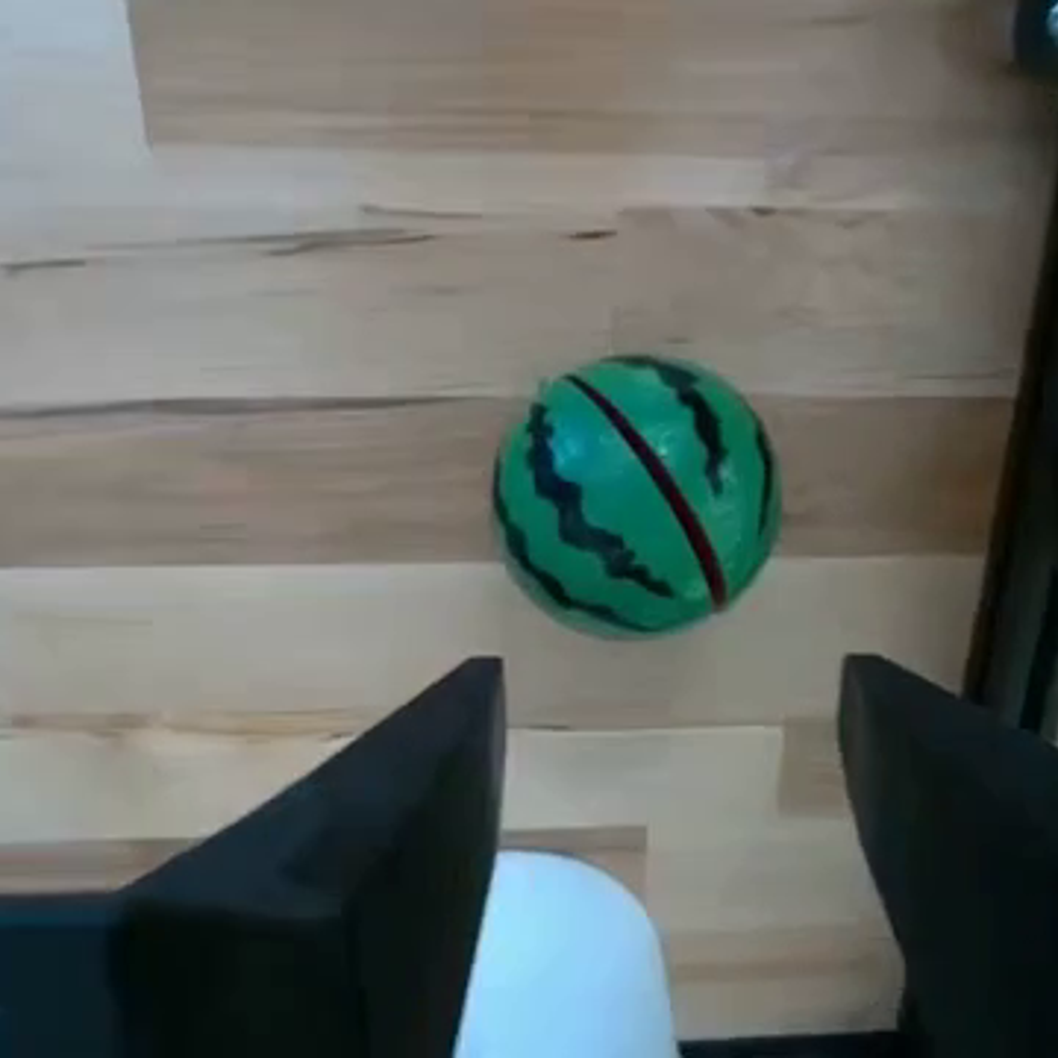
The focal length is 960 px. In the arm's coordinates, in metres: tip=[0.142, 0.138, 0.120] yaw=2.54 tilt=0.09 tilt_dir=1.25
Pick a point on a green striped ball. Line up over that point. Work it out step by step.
Green striped ball: at (636, 492)
Going straight down, the gripper lands at: (640, 455)
Offset right in the picture ≈ 0.000 m
Offset up in the picture ≈ -0.006 m
Picture right, in the arm's axes = (cos(yaw), sin(yaw)) = (cos(2.54), sin(2.54)) = (-0.824, 0.566)
Picture up, in the arm's axes = (-sin(yaw), cos(yaw)) = (-0.566, -0.824)
Move = offset right × picture right + offset up × picture up = 0.000 × (-0.824, 0.566) + (-0.006) × (-0.566, -0.824) = (0.003, 0.005) m
Goal = tip + move = (0.142, 0.138) + (0.003, 0.005) = (0.145, 0.143) m
Length of the move = √(0.003² + 0.005²) = 0.006 m
Lined up before moving (within 0.02 m)? 0.006 < 0.02, so yes
